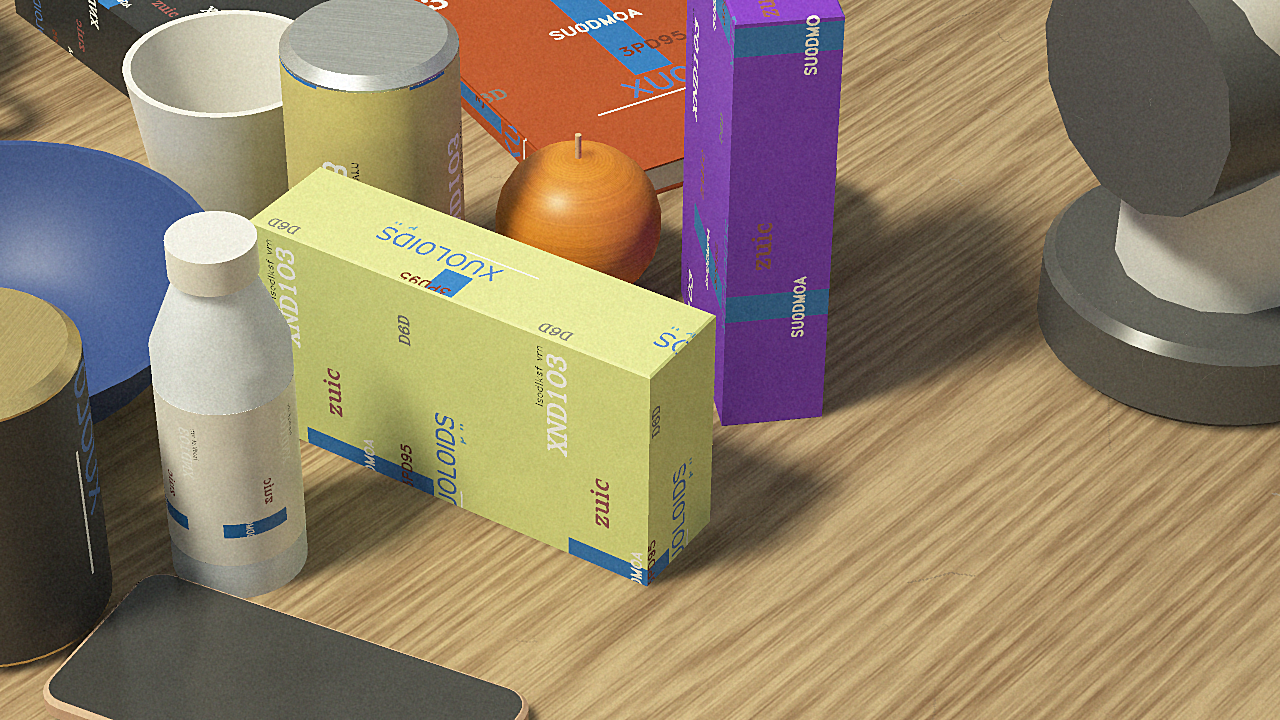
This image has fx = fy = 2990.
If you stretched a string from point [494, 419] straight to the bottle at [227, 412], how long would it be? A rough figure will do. 100 mm
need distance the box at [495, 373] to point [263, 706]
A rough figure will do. 139 mm
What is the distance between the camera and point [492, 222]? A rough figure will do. 1212 mm
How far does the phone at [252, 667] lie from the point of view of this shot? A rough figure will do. 989 mm
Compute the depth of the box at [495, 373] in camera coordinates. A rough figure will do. 1020 mm
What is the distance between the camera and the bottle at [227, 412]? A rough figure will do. 980 mm
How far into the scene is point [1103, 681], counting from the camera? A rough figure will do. 999 mm
